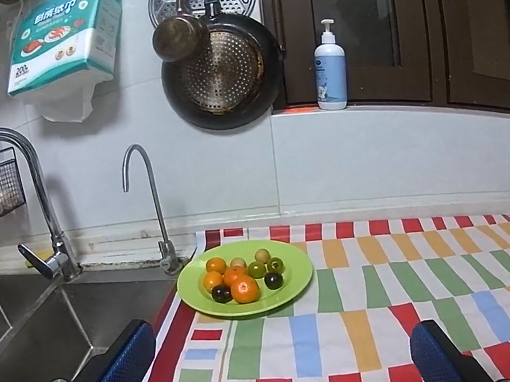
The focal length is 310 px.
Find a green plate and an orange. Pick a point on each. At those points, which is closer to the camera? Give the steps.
Green plate: at (299, 268), depth ≈ 50.2 cm
Orange: at (245, 291), depth ≈ 42.9 cm
Comparison: 42.9 < 50.2
Closer to the camera: orange
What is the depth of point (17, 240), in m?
0.658
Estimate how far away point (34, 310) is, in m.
0.480
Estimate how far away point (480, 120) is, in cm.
55.4
